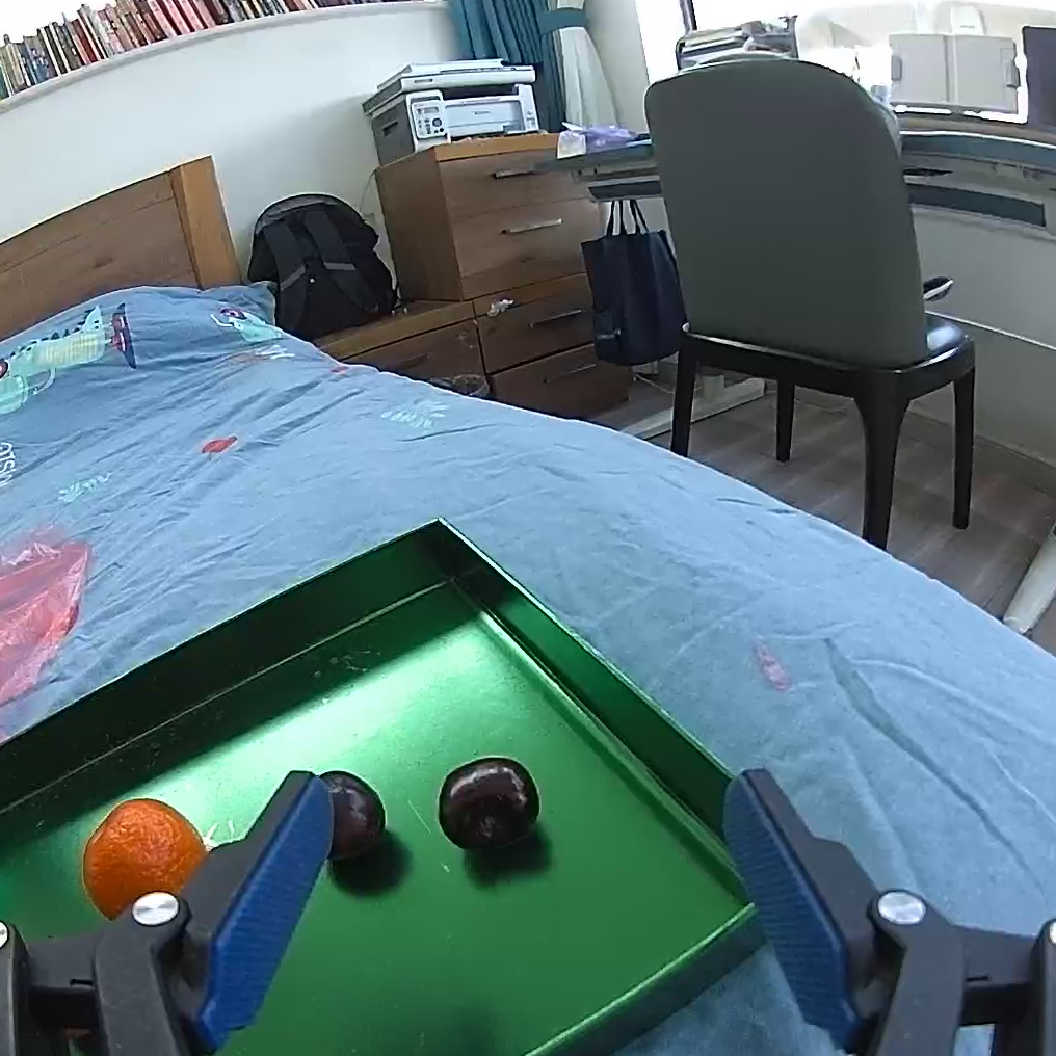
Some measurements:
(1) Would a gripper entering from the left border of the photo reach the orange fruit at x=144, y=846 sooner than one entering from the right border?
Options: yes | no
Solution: yes
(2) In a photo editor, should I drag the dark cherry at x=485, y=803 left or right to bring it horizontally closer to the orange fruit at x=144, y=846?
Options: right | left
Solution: left
